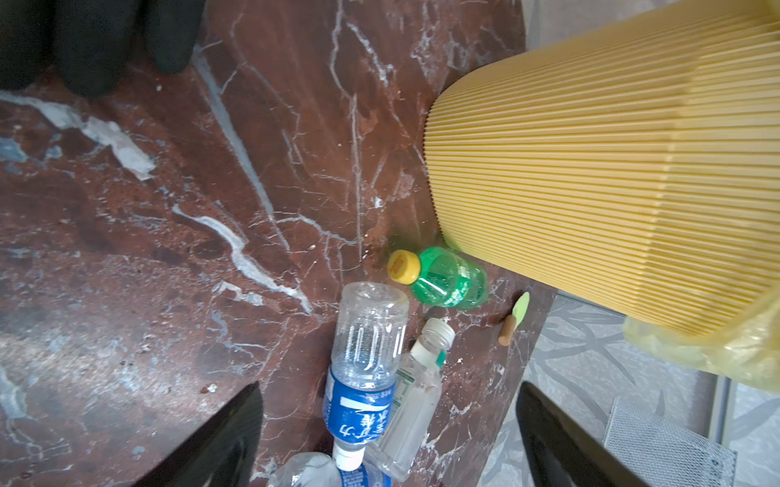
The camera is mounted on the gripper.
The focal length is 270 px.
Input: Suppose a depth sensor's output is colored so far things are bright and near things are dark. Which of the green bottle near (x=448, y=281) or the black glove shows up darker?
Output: the black glove
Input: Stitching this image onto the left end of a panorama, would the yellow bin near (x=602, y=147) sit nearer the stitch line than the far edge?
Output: yes
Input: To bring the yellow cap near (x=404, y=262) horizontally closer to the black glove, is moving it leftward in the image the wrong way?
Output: no
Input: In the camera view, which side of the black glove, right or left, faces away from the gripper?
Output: left
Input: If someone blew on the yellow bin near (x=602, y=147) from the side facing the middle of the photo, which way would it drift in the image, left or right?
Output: right
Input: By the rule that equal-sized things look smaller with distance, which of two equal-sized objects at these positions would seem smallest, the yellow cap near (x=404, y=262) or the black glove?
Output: the yellow cap
